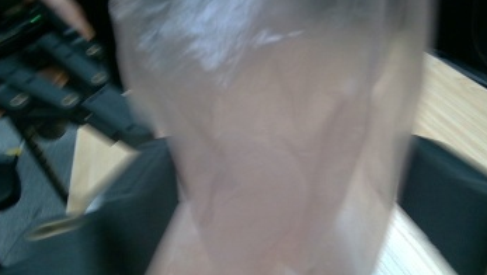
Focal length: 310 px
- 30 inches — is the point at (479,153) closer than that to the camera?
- yes
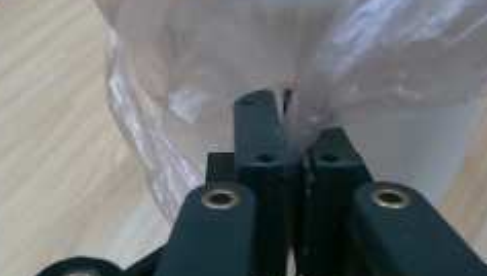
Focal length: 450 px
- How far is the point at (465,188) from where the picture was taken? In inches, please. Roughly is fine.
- 9 inches
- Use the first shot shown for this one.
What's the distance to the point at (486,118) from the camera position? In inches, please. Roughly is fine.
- 16 inches
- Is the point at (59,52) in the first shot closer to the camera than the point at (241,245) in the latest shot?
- no
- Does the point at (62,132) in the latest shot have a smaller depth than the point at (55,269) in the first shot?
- no
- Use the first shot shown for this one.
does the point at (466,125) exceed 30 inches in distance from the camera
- no
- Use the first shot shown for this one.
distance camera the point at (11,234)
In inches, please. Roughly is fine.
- 42 inches
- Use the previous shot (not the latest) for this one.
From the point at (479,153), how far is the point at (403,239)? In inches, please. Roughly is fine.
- 7 inches
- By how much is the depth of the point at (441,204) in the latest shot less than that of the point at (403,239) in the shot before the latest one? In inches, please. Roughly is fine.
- 3 inches
